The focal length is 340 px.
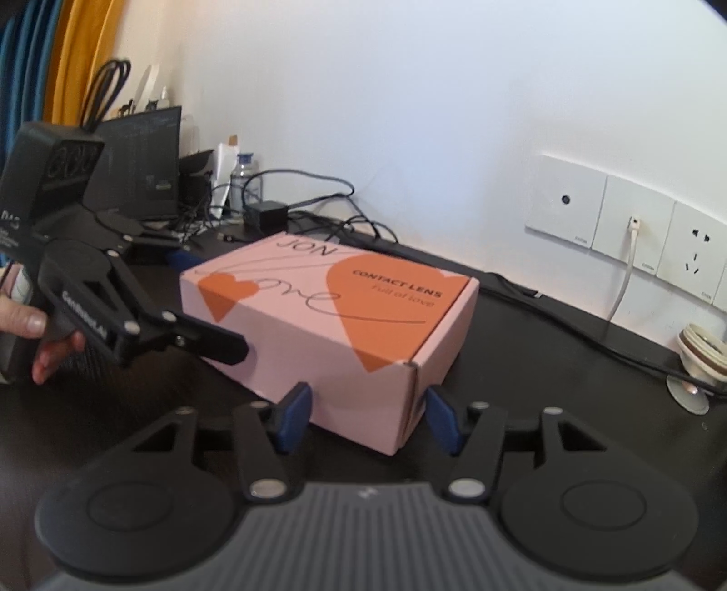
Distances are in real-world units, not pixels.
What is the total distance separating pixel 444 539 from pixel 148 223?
0.729m

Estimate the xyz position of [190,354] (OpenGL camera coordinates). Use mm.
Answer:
(-130, -33, -225)

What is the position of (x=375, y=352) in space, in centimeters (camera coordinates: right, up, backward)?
(0.4, -1.6, -13.4)

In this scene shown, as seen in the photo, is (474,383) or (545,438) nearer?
(545,438)

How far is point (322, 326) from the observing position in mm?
147

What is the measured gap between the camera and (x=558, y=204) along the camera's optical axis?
0.325 metres

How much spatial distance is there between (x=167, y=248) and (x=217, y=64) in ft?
2.697

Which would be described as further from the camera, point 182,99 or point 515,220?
point 182,99

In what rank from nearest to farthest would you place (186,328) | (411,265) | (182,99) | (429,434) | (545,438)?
1. (545,438)
2. (186,328)
3. (429,434)
4. (411,265)
5. (182,99)

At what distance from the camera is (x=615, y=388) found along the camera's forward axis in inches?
8.41

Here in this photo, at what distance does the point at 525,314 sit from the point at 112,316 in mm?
335

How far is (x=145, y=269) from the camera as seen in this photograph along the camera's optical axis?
35.8cm

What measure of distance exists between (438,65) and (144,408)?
0.490 m

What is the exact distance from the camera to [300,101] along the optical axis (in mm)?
532

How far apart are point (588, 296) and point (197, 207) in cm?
72.8

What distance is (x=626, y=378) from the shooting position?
22.4 centimetres

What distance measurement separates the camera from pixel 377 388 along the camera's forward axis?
0.451 feet

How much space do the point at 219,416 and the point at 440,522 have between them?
0.168 meters

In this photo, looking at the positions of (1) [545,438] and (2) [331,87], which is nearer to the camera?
(1) [545,438]

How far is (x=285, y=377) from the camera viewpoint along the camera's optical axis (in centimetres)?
16.3

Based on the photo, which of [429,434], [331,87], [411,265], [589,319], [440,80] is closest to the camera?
[429,434]

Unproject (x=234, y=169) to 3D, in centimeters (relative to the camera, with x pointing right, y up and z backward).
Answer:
(-28.6, 30.6, -64.7)

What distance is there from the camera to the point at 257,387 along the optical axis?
0.594 ft
